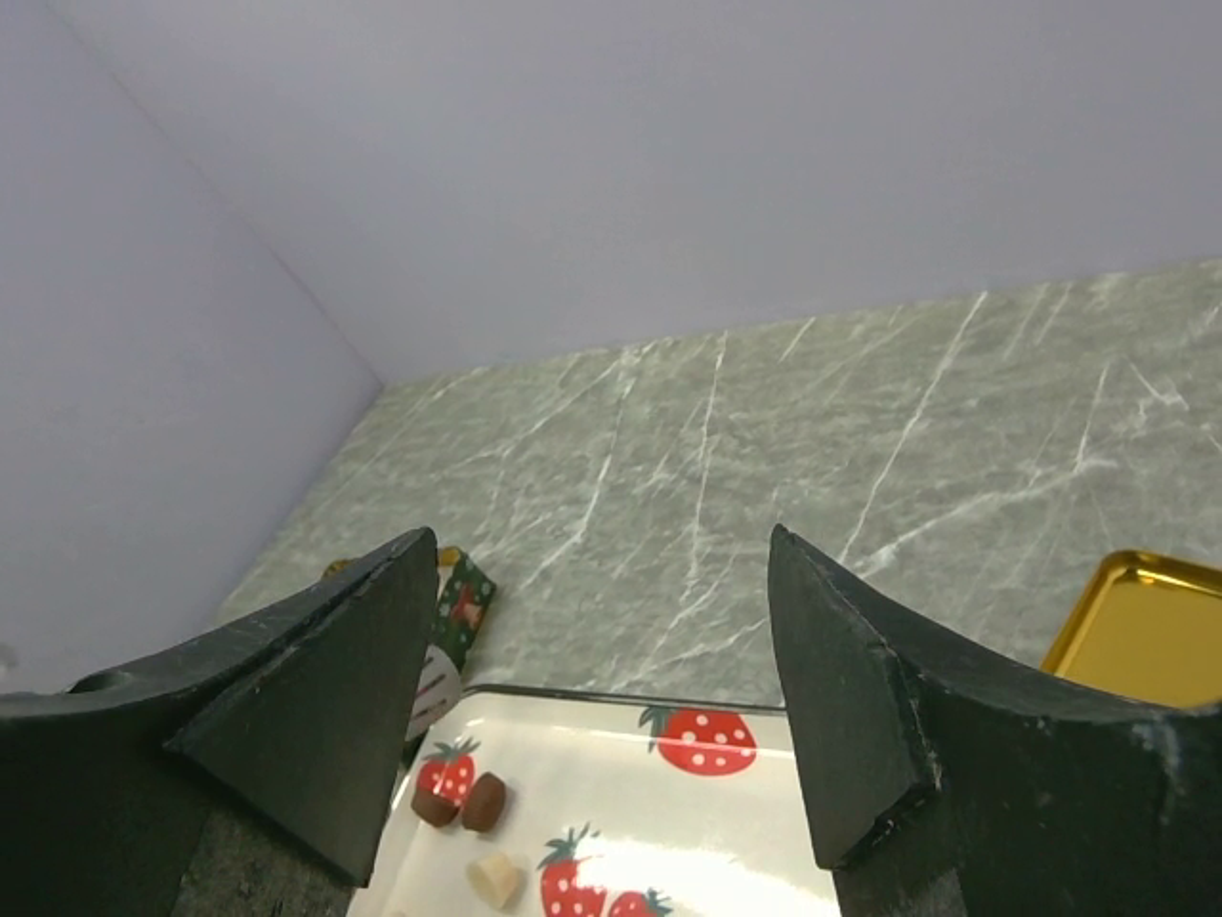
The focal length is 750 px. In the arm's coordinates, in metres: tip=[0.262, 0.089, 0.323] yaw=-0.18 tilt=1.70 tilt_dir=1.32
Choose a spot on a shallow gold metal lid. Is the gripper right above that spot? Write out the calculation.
Shallow gold metal lid: pixel (1146, 621)
Where the gripper would land: below the picture
Offset right in the picture ≈ 0.147 m
Offset up in the picture ≈ 0.137 m
Picture right, in the arm's axes = (cos(yaw), sin(yaw)) = (cos(-0.18), sin(-0.18)) = (0.984, -0.179)
Picture up, in the arm's axes = (-sin(yaw), cos(yaw)) = (0.179, 0.984)
Move = offset right × picture right + offset up × picture up = 0.147 × (0.984, -0.179) + 0.137 × (0.179, 0.984) = (0.169, 0.108) m
Goal = tip + move = (0.262, 0.089) + (0.169, 0.108) = (0.431, 0.197) m
Distance to move = √(0.169² + 0.108²) = 0.201 m
Lined up (within 0.02 m)? 0.201 ≥ 0.02, so no
